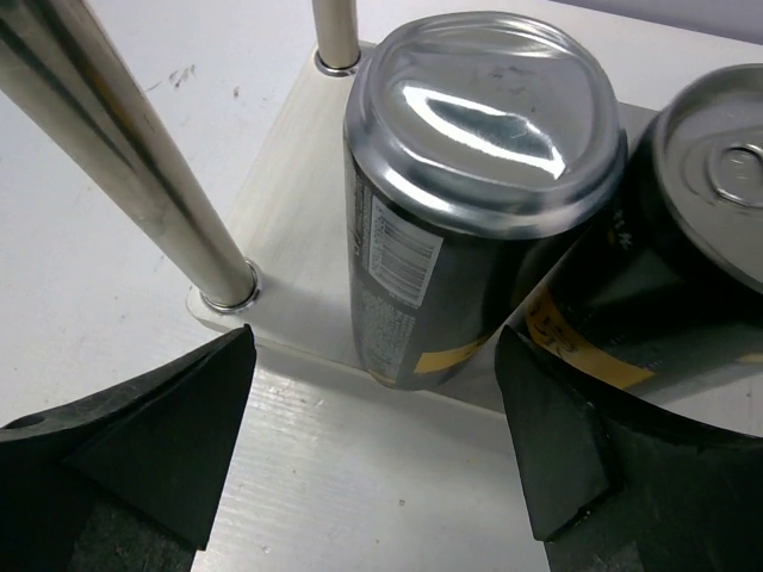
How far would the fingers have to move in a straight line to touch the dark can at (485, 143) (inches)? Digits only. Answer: 3.2
